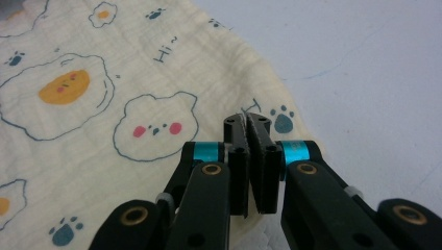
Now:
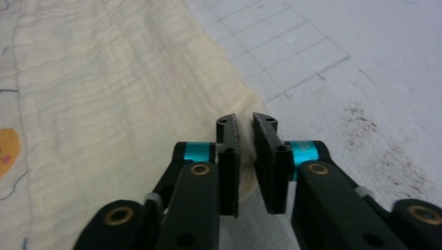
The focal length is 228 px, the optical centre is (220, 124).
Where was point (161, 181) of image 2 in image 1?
on the gripper
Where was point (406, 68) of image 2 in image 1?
hidden
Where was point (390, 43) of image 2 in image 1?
hidden
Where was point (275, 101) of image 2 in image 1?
hidden
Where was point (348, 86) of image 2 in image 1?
hidden
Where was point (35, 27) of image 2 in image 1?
out of view
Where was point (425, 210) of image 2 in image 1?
on the gripper
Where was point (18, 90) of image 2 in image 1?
out of view
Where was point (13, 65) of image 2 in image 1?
out of view
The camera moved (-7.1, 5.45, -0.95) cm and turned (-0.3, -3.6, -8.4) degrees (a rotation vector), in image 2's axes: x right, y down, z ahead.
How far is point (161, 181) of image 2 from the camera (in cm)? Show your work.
In image 1: it moves with the camera, so can't triangulate
Estimated depth ≈ 7.1 cm
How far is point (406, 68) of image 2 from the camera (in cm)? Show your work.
In image 1: hidden, so can't triangulate
Estimated depth ≈ 12.6 cm
